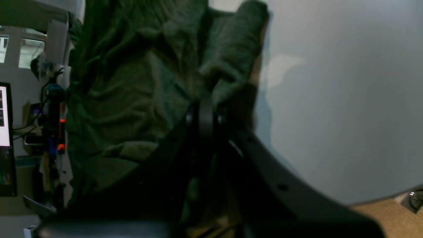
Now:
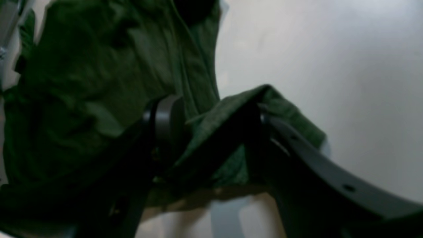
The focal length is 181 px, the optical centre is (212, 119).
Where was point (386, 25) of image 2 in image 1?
out of view
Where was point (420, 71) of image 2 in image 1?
out of view
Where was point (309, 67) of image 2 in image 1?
out of view
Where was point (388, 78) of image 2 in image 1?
out of view
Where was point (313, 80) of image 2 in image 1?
out of view
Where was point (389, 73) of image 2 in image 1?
out of view
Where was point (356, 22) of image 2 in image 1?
out of view
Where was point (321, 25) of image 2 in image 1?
out of view
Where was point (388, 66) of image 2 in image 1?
out of view
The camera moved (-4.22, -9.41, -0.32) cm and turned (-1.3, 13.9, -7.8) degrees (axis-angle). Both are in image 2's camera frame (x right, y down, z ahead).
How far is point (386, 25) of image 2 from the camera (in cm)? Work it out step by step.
Same point in image 1: out of view, so can't triangulate
Depth by eye ~ 8.4 cm
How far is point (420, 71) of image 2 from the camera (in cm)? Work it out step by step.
Same point in image 1: out of view, so can't triangulate
Depth by eye ~ 7.8 cm
